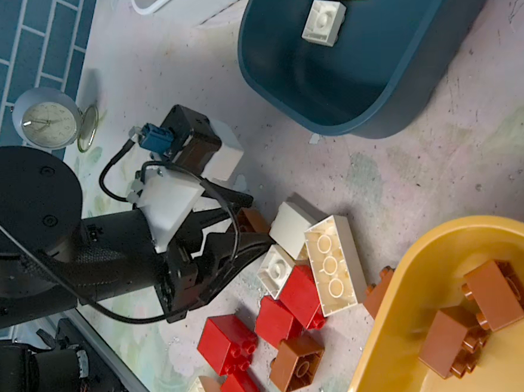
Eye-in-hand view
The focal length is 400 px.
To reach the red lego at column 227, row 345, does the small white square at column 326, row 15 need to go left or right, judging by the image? Left.
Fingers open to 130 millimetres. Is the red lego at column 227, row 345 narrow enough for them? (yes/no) Yes.
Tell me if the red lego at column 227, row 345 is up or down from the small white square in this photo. Down.
